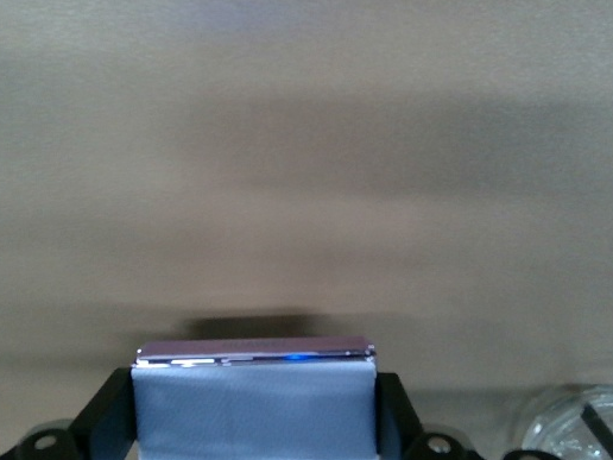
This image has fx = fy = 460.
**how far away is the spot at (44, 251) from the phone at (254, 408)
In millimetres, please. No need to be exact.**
about 91mm

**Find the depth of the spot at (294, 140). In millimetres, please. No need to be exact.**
about 149mm

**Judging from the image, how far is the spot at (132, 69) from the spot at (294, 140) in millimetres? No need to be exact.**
about 55mm

